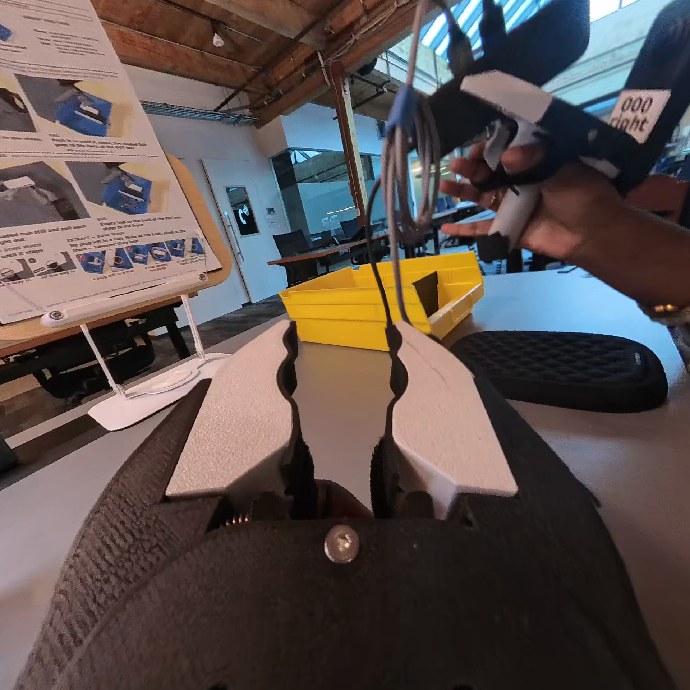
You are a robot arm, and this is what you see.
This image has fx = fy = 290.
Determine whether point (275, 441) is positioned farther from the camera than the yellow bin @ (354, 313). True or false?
False
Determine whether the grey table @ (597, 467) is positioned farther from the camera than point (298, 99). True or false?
False
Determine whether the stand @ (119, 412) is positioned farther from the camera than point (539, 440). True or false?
True
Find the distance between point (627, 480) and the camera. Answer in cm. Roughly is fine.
Around 18 centimetres
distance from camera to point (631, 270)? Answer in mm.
Around 235 millimetres
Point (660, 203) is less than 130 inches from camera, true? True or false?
True
